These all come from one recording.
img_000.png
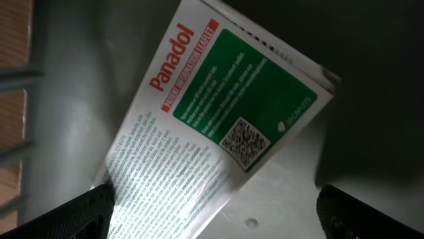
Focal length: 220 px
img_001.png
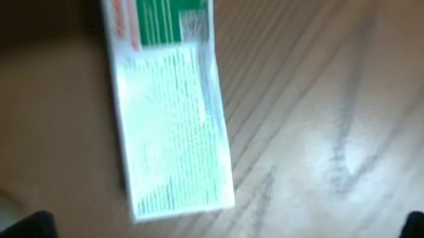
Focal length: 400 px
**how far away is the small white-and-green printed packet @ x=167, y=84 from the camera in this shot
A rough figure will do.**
188 millimeters

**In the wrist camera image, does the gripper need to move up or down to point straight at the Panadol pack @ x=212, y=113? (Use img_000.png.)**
Up

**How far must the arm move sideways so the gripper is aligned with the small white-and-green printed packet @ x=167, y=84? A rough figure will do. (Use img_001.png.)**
26 millimeters to the left

